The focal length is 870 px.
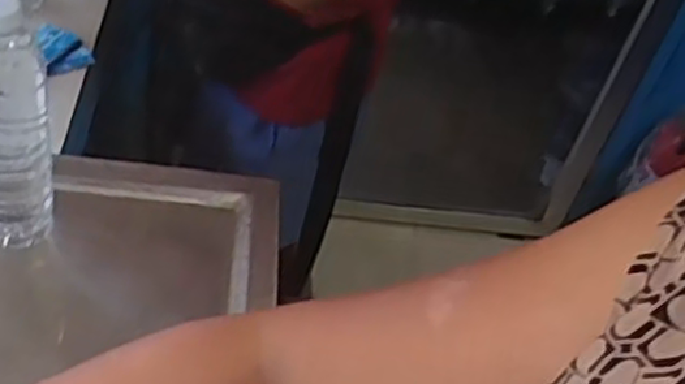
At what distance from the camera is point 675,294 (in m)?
0.269

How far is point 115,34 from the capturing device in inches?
53.52

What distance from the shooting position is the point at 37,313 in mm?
612

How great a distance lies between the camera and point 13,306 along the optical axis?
611 mm

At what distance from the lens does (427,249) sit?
2094 mm

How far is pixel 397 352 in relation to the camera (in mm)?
361

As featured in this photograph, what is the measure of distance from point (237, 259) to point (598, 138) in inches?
55.42

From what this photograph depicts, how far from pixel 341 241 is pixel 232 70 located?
3.606ft

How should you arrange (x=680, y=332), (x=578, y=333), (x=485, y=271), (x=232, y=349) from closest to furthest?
(x=680, y=332) < (x=578, y=333) < (x=485, y=271) < (x=232, y=349)

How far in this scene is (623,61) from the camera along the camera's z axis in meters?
1.793

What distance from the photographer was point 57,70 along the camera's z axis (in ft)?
2.940

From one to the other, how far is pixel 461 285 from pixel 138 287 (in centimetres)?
37.1

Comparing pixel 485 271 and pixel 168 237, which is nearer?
pixel 485 271

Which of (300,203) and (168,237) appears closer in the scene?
(168,237)

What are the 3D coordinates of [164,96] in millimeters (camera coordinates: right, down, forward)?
(-309, -165, 1479)

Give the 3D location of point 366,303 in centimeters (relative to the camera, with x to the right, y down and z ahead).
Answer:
(1.0, 4.9, 38.5)

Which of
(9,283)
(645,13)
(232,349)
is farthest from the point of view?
(645,13)

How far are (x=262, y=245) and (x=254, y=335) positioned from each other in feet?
1.036

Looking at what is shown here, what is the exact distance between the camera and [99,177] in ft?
2.396

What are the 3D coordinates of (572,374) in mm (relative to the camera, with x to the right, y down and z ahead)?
(73, 59, 292)

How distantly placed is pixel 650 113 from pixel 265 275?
4.634 ft

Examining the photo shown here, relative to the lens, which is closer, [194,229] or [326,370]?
[326,370]

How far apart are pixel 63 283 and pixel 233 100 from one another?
0.435m
